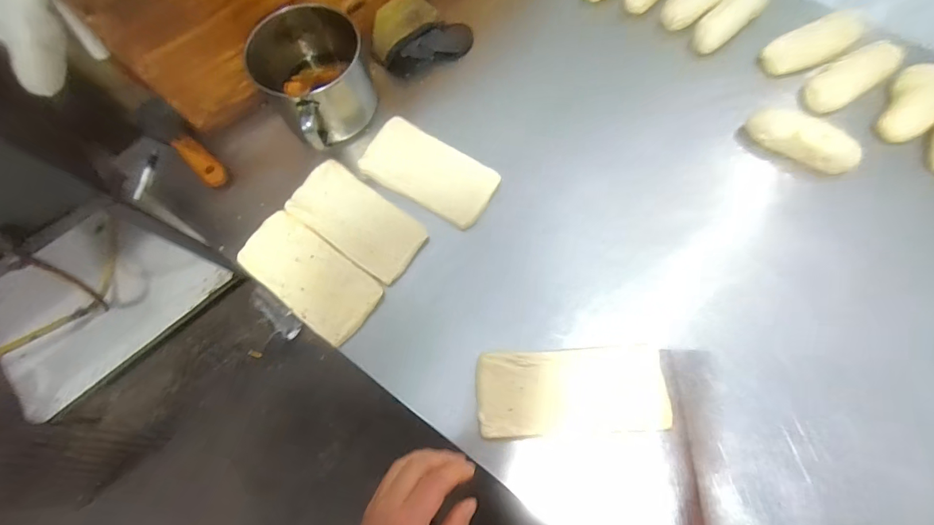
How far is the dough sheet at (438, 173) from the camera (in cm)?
56.5
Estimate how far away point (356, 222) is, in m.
0.53
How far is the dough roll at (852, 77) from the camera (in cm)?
57.1
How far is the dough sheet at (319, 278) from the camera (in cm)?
52.4
